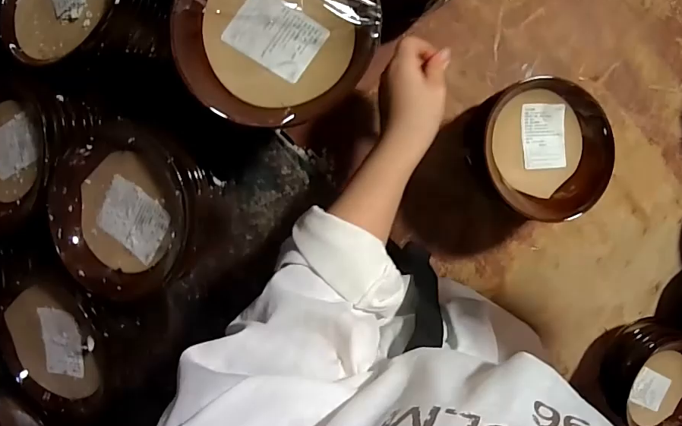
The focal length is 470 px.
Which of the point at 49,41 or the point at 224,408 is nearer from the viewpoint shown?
the point at 224,408

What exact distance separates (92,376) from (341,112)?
0.395m

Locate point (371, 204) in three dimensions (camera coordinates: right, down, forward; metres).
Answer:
(0.023, -0.006, 0.359)

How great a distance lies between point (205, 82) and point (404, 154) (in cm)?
16.8

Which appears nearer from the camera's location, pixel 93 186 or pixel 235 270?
pixel 93 186

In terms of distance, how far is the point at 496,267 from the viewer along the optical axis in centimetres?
56.0

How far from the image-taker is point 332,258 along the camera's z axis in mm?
318

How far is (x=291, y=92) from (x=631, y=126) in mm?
467

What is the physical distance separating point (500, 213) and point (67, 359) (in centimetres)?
52.0

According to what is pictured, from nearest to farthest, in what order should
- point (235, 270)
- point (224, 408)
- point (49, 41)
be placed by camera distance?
point (224, 408) < point (49, 41) < point (235, 270)

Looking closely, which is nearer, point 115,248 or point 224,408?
point 224,408

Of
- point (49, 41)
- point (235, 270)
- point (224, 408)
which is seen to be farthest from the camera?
point (235, 270)

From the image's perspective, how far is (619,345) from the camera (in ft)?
1.721

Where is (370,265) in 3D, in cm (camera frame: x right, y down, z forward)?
(2.0, 3.6, 32.1)

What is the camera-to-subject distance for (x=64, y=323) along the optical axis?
0.386m

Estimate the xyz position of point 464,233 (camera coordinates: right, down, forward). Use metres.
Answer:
(0.151, 0.025, 0.558)

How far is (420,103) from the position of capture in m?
0.391

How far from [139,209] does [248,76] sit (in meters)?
0.145

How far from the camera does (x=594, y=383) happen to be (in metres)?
0.540

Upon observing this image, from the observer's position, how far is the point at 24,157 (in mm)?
372

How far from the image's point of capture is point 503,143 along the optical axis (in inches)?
17.68

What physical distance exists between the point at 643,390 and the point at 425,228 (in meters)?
0.362

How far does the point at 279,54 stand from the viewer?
1.116 ft
